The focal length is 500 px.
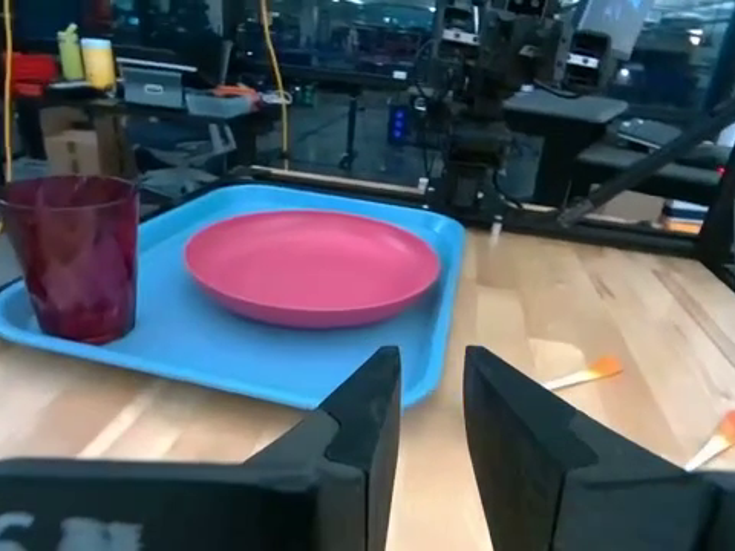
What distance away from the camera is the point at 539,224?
766 millimetres

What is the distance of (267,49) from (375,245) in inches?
126.09

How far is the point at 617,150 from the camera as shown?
3.870ft

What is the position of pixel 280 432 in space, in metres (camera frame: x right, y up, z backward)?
(-0.057, -0.105, -0.331)

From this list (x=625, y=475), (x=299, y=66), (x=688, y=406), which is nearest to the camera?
(x=625, y=475)

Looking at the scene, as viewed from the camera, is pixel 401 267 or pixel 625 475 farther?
pixel 401 267

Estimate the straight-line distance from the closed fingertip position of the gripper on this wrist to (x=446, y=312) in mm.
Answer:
358

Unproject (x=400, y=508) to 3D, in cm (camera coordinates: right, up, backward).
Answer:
(1.9, -13.6, -28.7)

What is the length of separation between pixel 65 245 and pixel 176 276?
16.6cm

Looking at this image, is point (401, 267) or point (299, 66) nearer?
point (401, 267)

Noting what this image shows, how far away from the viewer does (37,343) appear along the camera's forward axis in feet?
1.175

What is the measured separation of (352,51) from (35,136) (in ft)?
7.616

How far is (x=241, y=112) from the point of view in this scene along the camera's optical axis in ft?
7.163

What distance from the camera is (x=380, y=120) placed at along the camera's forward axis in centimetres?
374.7

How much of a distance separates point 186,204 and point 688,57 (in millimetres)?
3854

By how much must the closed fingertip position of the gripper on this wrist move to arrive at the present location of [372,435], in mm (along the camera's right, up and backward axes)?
(-13, -1, 44)

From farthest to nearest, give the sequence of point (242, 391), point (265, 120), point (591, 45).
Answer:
point (265, 120)
point (591, 45)
point (242, 391)

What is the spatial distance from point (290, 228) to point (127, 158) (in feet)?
11.201

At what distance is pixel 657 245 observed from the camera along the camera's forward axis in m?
0.746

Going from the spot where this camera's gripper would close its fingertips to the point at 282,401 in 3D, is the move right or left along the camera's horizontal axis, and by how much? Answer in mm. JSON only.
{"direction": "left", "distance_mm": 70}

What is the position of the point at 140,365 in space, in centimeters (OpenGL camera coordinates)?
(-15.8, -6.3, -34.9)

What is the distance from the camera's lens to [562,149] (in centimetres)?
118.4

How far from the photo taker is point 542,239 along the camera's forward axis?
76.9 centimetres

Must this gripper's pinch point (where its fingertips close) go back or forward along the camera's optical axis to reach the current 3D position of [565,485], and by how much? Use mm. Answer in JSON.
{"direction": "back", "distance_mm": 53}

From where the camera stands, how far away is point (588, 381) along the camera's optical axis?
0.417 m

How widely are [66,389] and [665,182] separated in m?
0.983
